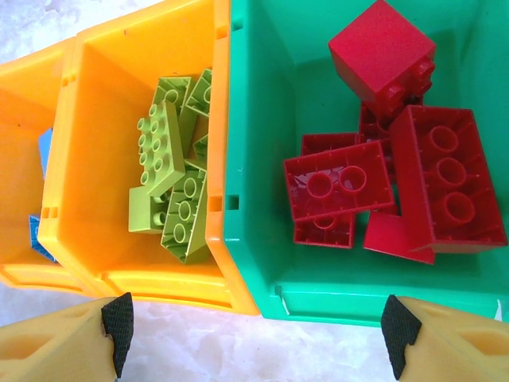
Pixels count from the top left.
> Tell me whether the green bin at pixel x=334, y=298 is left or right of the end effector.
Right.
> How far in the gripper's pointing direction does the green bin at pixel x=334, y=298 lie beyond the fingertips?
43 mm.
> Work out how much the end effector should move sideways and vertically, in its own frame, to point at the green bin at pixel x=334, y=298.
37 mm right, 36 mm down.
